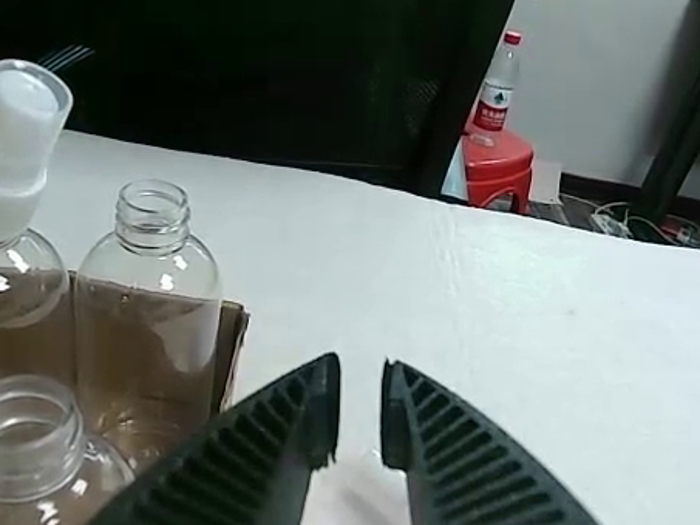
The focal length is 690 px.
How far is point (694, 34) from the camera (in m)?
2.12
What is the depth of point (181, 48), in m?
0.60
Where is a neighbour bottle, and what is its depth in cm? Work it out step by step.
Position in the image: (153, 308)
Opposite edges: (75, 327), (219, 323)
Size in pixels = √((219 - 75)² + (327 - 323)²) = 144 px
Actual size ≈ 4.4 cm
Distance from the camera = focal length × actual size / size in pixels = 690 × 4.4 / 144 = 21.1 cm
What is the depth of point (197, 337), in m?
0.23
